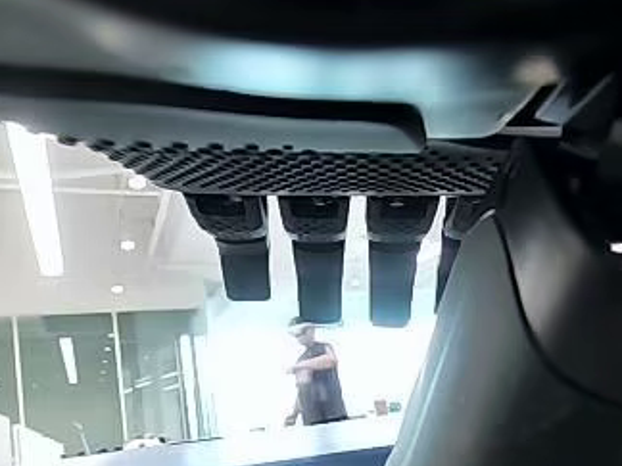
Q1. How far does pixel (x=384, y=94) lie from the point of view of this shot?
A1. ~64 millimetres

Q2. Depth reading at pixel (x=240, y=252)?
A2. ~157 millimetres

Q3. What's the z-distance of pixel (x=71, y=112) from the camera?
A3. ~69 millimetres

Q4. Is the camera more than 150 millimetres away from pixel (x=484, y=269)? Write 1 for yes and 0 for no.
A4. 0

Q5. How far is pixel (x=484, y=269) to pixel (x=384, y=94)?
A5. ~24 millimetres

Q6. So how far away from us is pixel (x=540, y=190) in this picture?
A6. ~64 millimetres

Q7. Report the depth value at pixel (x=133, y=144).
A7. ~80 millimetres

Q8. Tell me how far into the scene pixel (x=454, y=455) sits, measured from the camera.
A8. ~72 millimetres

